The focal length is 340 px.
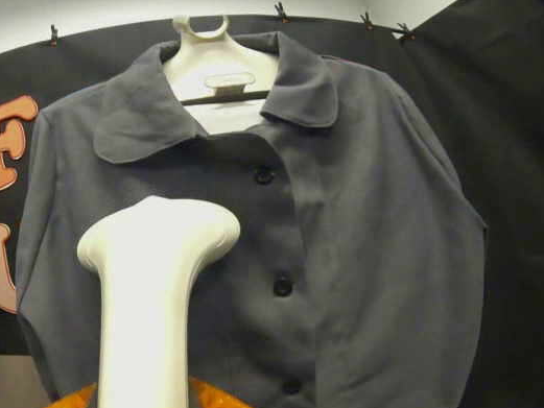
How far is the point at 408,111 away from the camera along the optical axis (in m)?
0.329

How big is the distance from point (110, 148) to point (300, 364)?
0.828ft

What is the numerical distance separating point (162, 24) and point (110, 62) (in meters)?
0.260

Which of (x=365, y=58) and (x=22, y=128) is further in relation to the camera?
(x=365, y=58)

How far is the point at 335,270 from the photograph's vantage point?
0.270 m

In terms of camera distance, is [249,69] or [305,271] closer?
[305,271]

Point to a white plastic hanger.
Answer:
(218,70)

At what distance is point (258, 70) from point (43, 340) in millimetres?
348

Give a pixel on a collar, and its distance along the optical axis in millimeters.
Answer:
(305,98), 299 millimeters

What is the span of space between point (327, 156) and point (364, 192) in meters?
0.049

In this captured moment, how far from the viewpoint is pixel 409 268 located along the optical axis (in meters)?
0.286

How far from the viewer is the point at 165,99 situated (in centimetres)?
26.3

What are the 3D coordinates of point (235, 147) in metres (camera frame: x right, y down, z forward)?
(-0.026, -0.049, 0.252)

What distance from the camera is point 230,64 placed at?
324 millimetres

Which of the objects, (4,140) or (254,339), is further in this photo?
(4,140)

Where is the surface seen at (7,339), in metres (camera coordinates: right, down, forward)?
(-0.791, 0.497, 0.725)

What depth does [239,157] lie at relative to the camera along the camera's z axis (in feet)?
0.841

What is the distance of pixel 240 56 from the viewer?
332mm

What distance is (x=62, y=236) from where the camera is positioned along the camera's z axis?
0.741 feet
